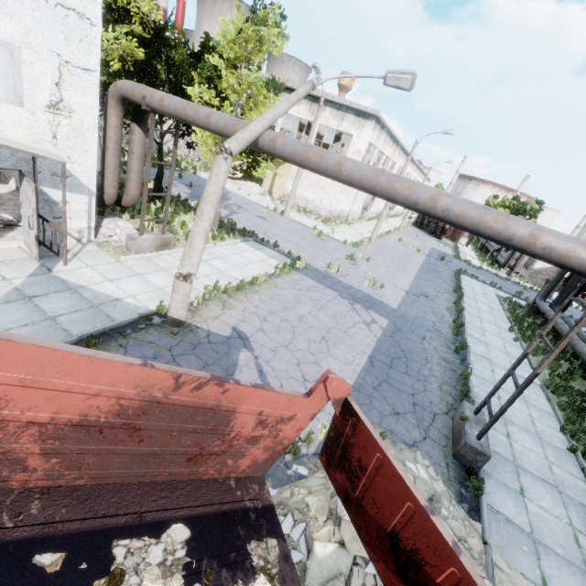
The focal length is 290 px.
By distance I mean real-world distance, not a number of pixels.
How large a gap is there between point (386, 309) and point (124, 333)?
1111 centimetres

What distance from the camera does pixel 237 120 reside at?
7758 millimetres

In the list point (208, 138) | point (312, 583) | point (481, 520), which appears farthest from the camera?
point (208, 138)

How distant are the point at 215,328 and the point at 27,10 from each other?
8800mm

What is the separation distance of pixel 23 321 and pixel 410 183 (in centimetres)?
899

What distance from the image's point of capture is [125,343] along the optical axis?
691 cm

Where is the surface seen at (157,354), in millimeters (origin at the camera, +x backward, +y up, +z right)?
(-6926, -1461, -3214)

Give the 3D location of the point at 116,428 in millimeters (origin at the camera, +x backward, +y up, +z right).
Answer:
(-2348, -1082, -1412)

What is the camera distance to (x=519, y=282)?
1314 inches

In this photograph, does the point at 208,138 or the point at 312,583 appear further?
the point at 208,138

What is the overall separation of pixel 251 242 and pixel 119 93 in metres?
8.46

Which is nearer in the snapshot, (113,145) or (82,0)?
(82,0)

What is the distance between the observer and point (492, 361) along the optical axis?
12.8 metres

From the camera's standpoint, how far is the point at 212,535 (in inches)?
111

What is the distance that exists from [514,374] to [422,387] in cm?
276

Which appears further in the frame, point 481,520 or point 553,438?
point 553,438

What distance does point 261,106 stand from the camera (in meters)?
12.6

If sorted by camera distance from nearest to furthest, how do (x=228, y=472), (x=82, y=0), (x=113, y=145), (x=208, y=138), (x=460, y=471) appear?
(x=228, y=472) < (x=460, y=471) < (x=82, y=0) < (x=113, y=145) < (x=208, y=138)

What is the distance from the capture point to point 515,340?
52.3ft

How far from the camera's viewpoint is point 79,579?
81.0 inches

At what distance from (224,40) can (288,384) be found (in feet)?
42.8

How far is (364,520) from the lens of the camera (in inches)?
133

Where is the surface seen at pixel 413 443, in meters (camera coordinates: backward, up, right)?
(-7.08, -3.64, 2.91)
